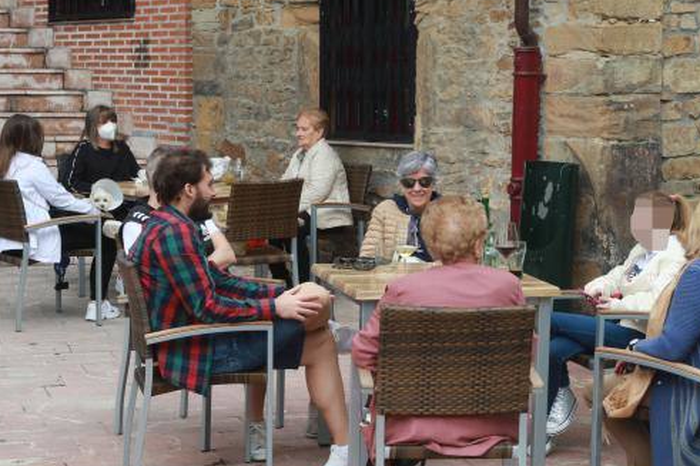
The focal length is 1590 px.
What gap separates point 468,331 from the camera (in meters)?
4.88

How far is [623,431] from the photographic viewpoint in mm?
5527

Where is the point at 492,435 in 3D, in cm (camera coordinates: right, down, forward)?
(45, 64, 503)

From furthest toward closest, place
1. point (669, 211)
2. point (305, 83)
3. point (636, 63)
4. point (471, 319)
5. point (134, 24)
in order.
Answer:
point (134, 24) > point (305, 83) > point (636, 63) > point (669, 211) > point (471, 319)

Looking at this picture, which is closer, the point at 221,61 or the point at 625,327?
the point at 625,327

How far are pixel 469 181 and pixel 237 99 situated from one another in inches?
120

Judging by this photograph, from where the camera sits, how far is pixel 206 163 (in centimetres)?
616

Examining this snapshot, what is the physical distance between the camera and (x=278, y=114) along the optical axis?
11823mm

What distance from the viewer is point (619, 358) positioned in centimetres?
537

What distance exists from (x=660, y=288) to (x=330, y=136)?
17.1 ft

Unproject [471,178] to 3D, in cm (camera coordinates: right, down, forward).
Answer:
(75, -33, 983)

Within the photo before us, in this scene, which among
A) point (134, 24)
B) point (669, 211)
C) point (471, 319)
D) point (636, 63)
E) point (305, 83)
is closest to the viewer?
point (471, 319)

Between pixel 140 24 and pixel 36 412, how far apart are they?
6.76 m

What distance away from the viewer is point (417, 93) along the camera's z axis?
33.6 ft

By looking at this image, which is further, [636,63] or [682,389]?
[636,63]

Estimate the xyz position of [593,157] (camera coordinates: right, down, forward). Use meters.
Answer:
(1.38, -0.43, 8.97)

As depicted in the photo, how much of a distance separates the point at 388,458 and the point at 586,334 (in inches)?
70.4

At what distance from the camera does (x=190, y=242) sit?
5.92 metres

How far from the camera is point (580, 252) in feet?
29.9

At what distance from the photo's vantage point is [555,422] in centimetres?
661

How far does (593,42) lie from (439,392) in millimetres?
4439

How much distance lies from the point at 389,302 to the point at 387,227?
7.64 feet

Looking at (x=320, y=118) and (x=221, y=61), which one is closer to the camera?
(x=320, y=118)
